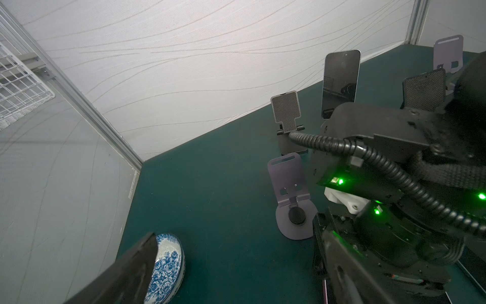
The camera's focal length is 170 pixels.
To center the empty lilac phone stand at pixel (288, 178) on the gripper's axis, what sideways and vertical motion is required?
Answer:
Right 3.5 inches, down 3.8 inches
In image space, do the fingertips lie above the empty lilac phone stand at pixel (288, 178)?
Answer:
Nope
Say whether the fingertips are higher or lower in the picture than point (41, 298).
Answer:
Higher
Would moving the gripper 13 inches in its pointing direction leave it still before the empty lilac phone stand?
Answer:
Nope
